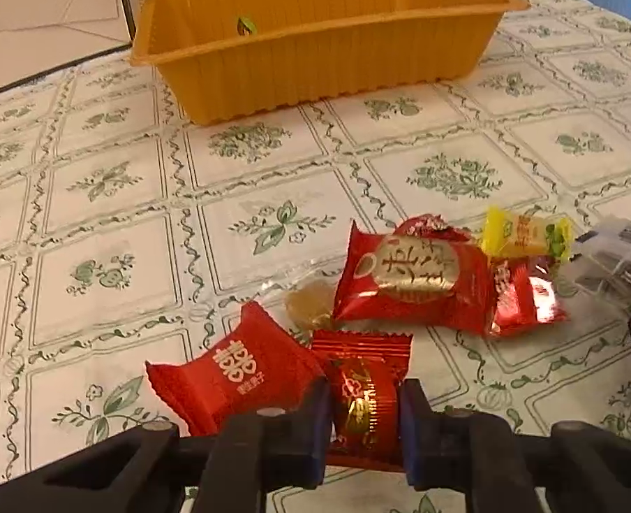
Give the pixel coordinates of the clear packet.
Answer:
[625, 261]

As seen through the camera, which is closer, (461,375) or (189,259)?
(461,375)

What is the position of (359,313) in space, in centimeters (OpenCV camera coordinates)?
(1.7, 2.2, 20.4)

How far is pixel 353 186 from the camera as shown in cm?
29.4

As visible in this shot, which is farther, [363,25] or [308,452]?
[363,25]

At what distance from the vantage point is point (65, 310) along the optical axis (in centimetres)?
24.6

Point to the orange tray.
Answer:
(326, 45)

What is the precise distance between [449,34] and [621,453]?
319mm

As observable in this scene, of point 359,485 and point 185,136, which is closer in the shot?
point 359,485

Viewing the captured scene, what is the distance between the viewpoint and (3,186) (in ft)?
1.099

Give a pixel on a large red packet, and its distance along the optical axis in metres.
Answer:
[417, 276], 0.204 metres

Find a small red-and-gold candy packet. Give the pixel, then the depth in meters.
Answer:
[364,401], 0.142 meters

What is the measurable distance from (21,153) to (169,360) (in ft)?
0.836

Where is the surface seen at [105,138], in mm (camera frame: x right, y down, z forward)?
(-158, -88, 362)

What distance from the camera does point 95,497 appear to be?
67mm

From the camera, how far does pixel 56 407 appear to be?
206 millimetres

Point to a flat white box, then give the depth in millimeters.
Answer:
[10, 24], 441 millimeters

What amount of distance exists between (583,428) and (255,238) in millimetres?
206

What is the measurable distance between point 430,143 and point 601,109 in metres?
0.150

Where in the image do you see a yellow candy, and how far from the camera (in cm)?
(524, 234), 23.7 cm

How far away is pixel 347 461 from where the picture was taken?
0.137 m

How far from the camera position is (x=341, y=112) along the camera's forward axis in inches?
13.82

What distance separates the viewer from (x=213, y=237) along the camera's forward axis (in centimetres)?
27.4
